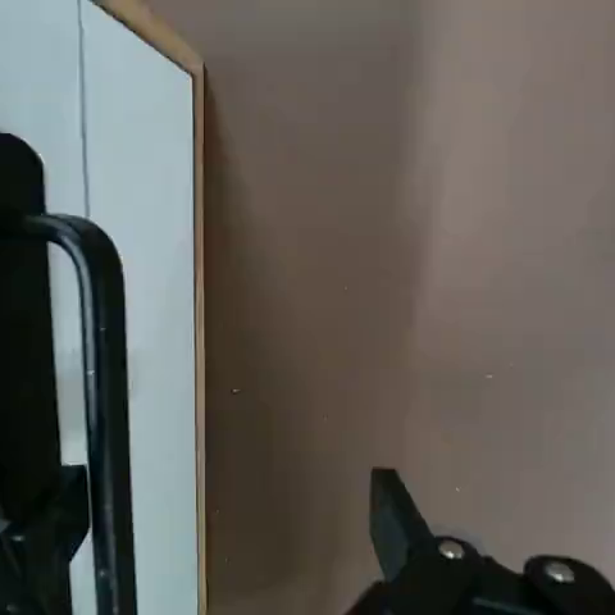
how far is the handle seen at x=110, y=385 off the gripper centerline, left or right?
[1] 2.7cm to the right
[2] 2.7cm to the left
[2]
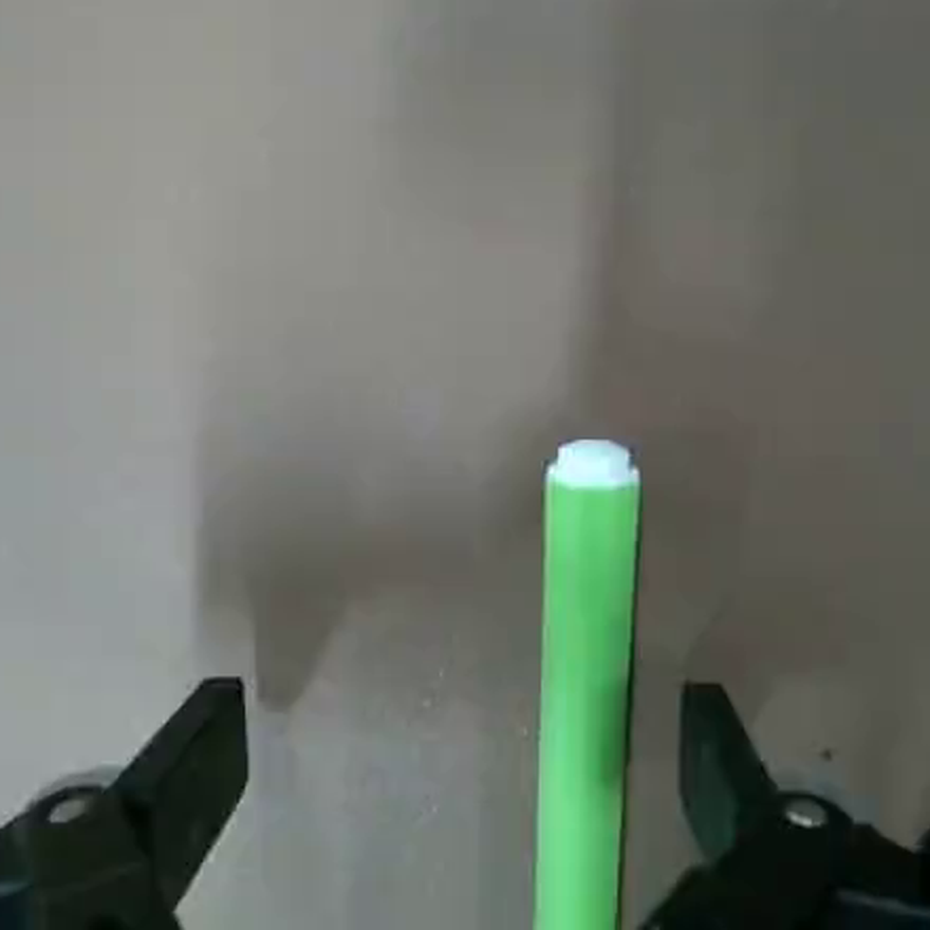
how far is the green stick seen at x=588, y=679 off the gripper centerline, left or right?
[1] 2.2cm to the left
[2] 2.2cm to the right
[2]
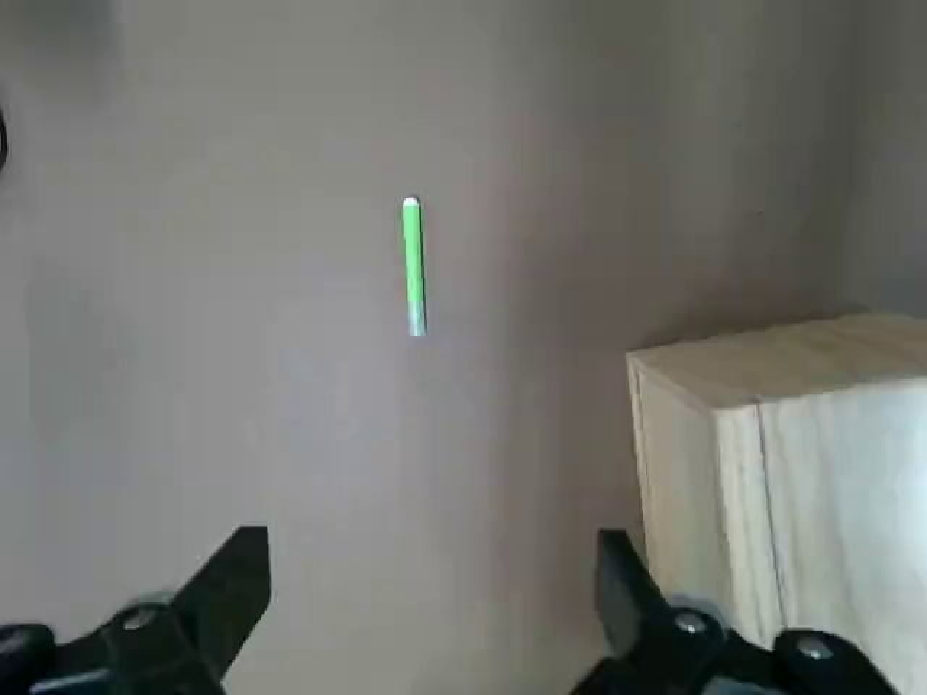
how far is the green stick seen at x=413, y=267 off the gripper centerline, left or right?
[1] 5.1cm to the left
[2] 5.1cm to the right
[1]
